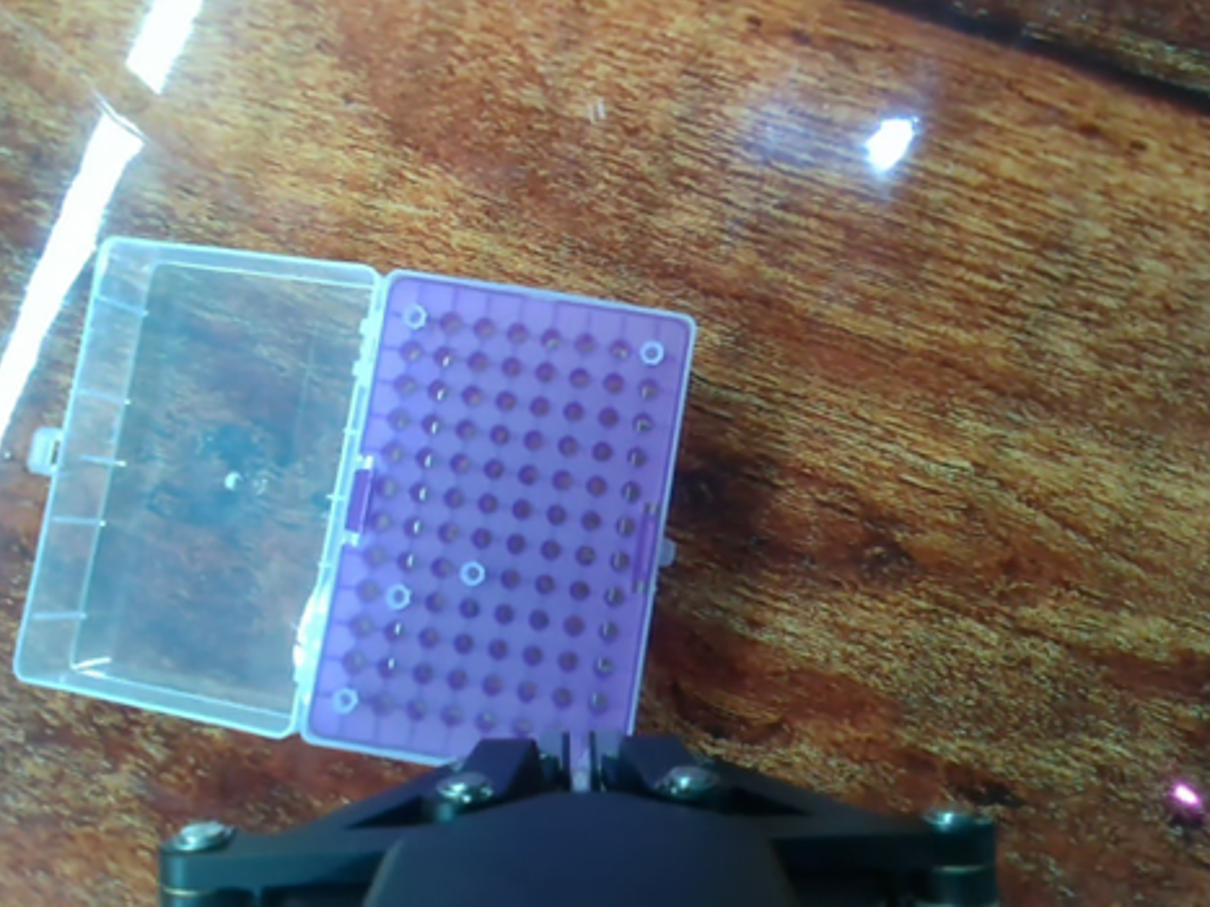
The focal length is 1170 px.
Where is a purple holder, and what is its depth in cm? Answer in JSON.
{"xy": [478, 620], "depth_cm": 29.5}
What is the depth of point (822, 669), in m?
0.336
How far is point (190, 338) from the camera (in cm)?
35.0
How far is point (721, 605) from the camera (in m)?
0.339
